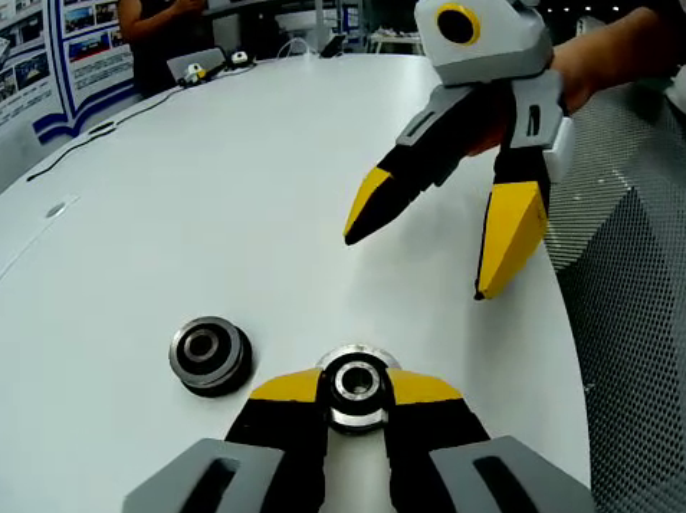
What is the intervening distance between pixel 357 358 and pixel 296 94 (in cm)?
61.2

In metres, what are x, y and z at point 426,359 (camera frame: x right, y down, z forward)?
(0.043, 0.055, 0.150)

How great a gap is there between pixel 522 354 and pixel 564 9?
700.2cm

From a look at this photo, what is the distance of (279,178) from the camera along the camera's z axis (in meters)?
0.298

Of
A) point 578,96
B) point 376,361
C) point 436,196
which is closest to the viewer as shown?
point 376,361

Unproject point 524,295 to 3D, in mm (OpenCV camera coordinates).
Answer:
(117, 28, 173)

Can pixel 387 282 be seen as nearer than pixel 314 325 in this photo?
No

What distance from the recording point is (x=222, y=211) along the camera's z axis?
0.261m

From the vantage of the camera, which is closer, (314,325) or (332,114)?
(314,325)

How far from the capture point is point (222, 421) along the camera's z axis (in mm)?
127

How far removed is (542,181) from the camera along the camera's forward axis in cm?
10.4

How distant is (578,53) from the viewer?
138 mm

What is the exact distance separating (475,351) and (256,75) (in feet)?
3.524

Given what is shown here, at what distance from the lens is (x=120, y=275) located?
0.665 feet

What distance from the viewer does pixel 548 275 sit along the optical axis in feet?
0.599

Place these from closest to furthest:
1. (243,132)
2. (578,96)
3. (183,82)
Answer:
(578,96) → (243,132) → (183,82)

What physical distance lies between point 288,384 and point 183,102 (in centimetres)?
87.2

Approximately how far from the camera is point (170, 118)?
22.42 inches

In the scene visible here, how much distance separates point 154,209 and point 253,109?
1.108 feet

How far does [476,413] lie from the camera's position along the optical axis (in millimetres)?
124

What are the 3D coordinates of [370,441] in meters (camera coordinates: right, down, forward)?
(0.012, 0.084, 0.120)

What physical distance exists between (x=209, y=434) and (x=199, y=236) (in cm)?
16.3

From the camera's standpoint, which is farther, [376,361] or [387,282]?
[387,282]
